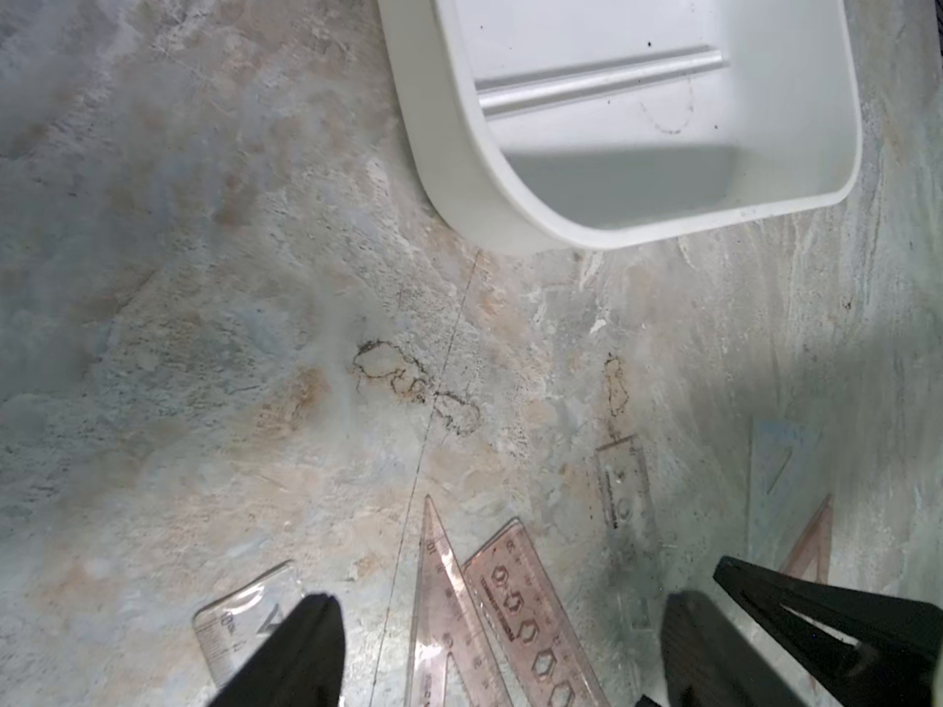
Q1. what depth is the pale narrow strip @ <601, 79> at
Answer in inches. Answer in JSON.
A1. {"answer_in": 9.7}

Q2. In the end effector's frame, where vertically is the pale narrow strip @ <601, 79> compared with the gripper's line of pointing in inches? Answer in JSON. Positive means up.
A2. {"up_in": 3.3}

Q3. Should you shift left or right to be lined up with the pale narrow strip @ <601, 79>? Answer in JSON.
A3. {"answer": "right"}

